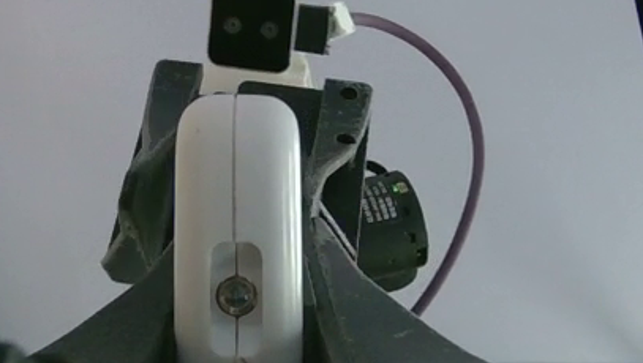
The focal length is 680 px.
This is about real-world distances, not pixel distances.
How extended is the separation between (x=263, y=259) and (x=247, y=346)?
11 mm

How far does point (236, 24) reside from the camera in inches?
12.78

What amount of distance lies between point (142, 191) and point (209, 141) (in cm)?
12.9

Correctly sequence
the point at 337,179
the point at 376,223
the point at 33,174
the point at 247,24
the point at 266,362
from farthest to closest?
1. the point at 33,174
2. the point at 376,223
3. the point at 247,24
4. the point at 337,179
5. the point at 266,362

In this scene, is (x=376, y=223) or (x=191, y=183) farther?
(x=376, y=223)

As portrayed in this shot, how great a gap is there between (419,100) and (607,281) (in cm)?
35.9

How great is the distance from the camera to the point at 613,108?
3.106ft

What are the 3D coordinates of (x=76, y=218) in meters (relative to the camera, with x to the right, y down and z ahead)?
(-0.304, 0.046, 0.825)

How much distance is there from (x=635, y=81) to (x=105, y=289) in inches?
29.52

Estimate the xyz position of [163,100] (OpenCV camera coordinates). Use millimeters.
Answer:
(-67, -34, 280)

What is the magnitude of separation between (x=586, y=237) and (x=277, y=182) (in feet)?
3.085

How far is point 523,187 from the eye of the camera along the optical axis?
3.057ft

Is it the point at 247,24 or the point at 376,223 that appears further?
the point at 376,223

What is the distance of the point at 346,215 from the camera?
0.283 meters

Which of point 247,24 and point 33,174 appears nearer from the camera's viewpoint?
point 247,24

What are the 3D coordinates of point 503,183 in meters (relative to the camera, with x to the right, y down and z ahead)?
(0.236, 0.002, 0.926)

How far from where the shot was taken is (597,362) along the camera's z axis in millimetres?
976

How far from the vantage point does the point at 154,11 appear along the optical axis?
2.694 ft

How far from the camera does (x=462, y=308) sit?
3.055 ft

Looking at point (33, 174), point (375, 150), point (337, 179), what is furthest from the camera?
point (375, 150)

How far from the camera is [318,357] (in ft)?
0.313

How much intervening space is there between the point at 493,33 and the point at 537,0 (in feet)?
0.247

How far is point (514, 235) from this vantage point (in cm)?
93.5
